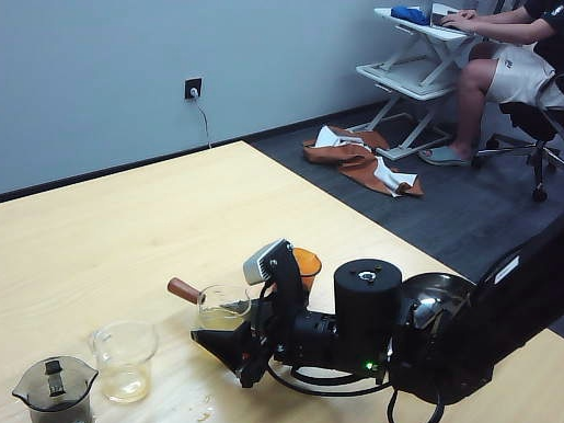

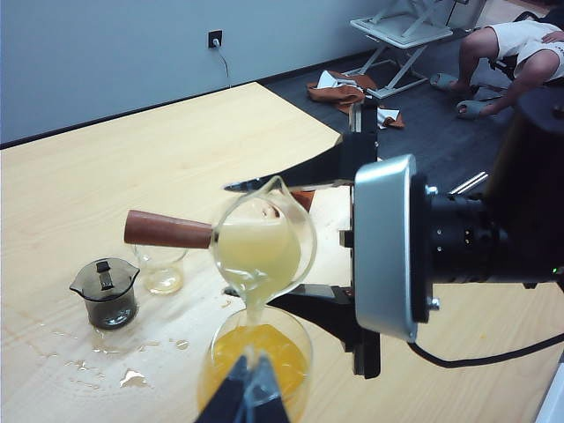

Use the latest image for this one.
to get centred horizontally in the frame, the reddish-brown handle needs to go right.
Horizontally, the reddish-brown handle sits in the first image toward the left.
